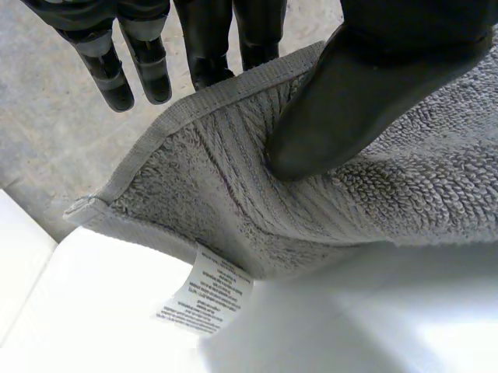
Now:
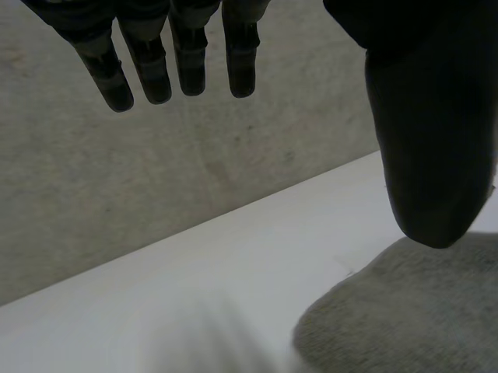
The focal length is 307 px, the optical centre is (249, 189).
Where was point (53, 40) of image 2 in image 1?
out of view
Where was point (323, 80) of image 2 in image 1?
out of view
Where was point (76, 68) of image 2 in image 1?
out of view
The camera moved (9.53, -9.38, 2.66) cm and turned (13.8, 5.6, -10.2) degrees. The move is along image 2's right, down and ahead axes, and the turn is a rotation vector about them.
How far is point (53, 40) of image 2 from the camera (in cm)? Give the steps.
Match in image 1: out of view, so can't triangulate
Depth ≈ 53.9 cm
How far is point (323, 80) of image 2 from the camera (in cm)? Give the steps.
Match in image 1: out of view, so can't triangulate
Depth ≈ 75.7 cm
